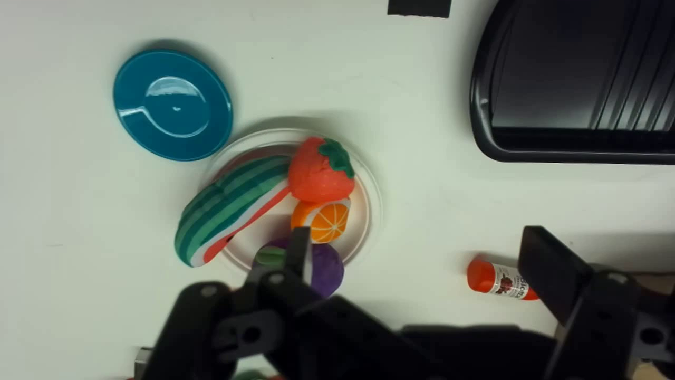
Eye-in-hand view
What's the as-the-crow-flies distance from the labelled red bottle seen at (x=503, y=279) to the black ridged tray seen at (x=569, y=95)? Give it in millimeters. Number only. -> 187
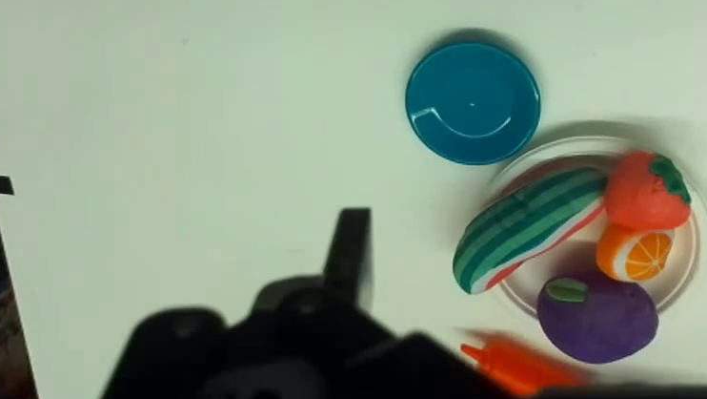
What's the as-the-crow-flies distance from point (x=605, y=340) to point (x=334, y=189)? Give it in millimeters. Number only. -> 240
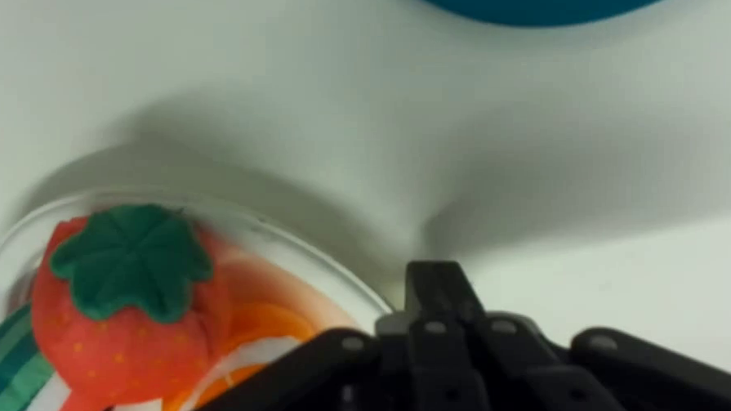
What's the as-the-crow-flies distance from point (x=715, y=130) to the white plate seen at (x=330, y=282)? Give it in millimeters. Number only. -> 105
